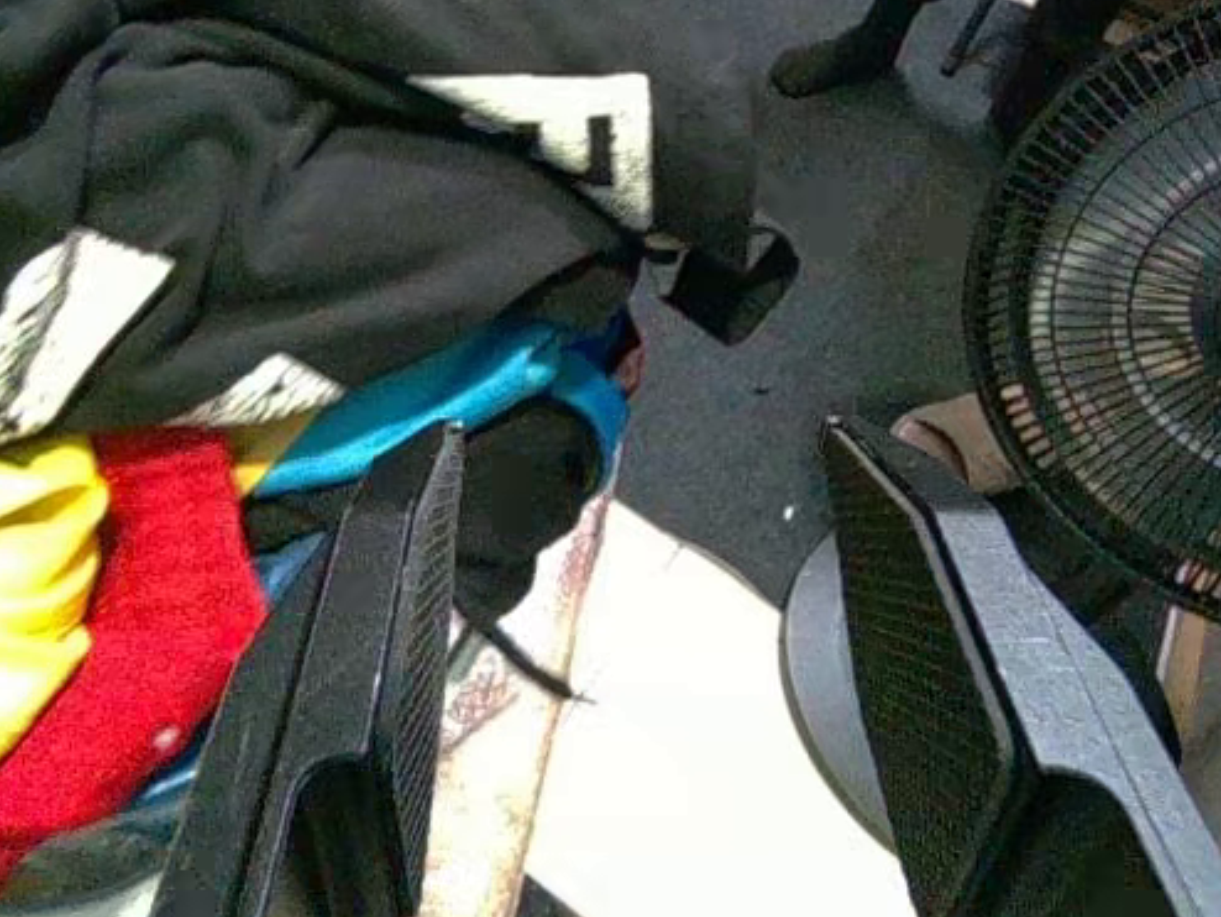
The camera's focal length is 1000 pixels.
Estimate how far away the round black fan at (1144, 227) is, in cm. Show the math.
Physical size ~ 30.6 cm
Edges: (1144, 35), (1144, 577)
Size in the image = 577 - 35 = 542 px
Depth = focal length * physical size / size in the image = 1000 * 30.6 / 542 = 56.5 cm
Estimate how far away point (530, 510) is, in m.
0.30
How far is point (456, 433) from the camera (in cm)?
11.1
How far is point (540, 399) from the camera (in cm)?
29.7
